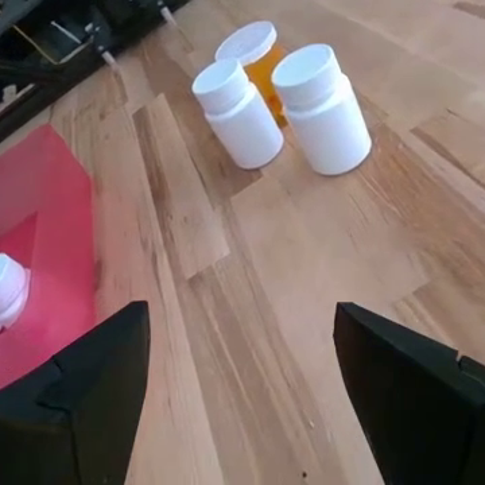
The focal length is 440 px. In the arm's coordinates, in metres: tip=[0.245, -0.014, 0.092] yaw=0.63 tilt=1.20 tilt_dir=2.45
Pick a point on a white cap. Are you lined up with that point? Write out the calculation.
White cap: at (245, 46)
Going straight down, the gripper lands at: (374, 447)
Gap right in the image ≈ -0.005 m
Gap up in the image ≈ 0.245 m
Image right, in the arm's axes = (cos(yaw), sin(yaw)) = (cos(0.63), sin(0.63)) = (0.808, 0.589)
Image up, in the arm's axes = (-sin(yaw), cos(yaw)) = (-0.589, 0.808)
Move = gap right × image right + gap up × image up = -0.005 × (0.808, 0.589) + 0.245 × (-0.589, 0.808) = (-0.148, 0.195) m
Target = tip + move = (0.245, -0.014) + (-0.148, 0.195) = (0.097, 0.181) m
Length of the move = √((-0.148)² + 0.195²) = 0.245 m
Lined up (within 0.02 m)? 0.245 ≥ 0.02, so no
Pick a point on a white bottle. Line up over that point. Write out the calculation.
White bottle: at (311, 82)
Going straight down, the gripper lands at: (374, 447)
Gap right in the image ≈ 0.028 m (measured in the arm's xy plane; from this camera angle, the point appears left of the landing spot)
Gap up in the image ≈ 0.158 m
Image right, in the arm's axes = (cos(yaw), sin(yaw)) = (cos(0.63), sin(0.63)) = (0.808, 0.589)
Image up, in the arm's axes = (-sin(yaw), cos(yaw)) = (-0.589, 0.808)
Move = gap right × image right + gap up × image up = 0.028 × (0.808, 0.589) + 0.158 × (-0.589, 0.808) = (-0.070, 0.144) m
Target = tip + move = (0.245, -0.014) + (-0.070, 0.144) = (0.175, 0.130) m
Length of the move = √((-0.070)² + 0.144²) = 0.160 m
Lined up before the move (within 0.02 m)? 0.160 ≥ 0.02, so no
